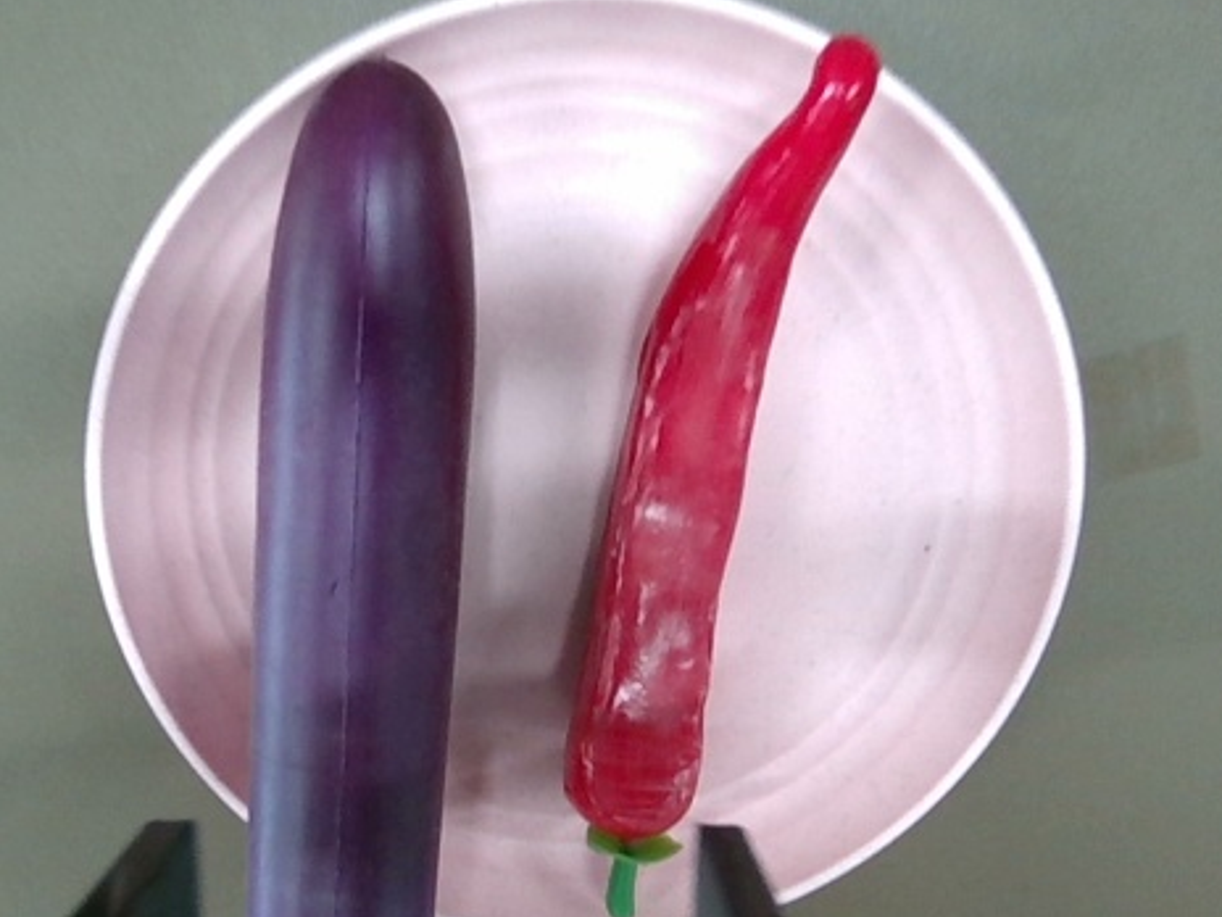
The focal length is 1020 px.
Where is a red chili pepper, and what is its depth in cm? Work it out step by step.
Location: (696, 491)
Endpoints: (598, 850), (783, 119)
Size in pixels = √((783 - 598)² + (850 - 119)²) = 754 px
True size ≈ 15.1 cm
Distance from the camera = focal length × true size / size in pixels = 1020 × 15.1 / 754 = 20.4 cm
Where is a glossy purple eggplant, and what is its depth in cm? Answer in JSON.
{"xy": [354, 570], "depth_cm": 16.5}
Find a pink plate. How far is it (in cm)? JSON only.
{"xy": [925, 491], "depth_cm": 21.8}
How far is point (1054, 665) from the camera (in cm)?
23.6
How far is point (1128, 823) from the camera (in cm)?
24.5
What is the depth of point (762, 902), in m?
0.128
